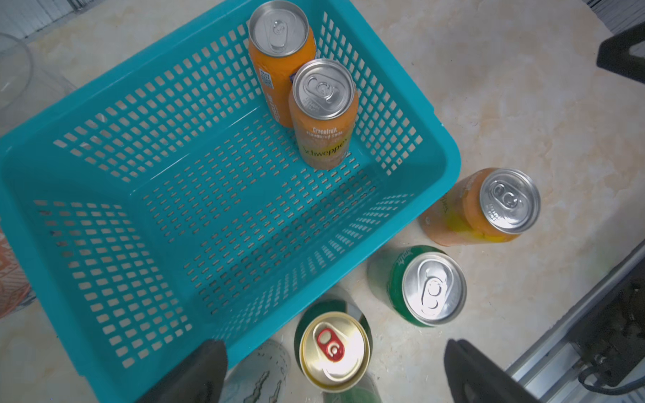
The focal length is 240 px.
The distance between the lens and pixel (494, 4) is 36.6 cm.
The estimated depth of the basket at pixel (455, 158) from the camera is 21.3 cm.
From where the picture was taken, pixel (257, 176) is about 31.2 cm away.
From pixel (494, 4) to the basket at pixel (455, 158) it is 32.0 cm.
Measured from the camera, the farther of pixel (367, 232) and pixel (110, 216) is pixel (110, 216).
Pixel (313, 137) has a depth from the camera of 22.4 cm.
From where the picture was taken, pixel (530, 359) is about 28.1 cm away.
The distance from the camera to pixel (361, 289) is 29.2 cm.
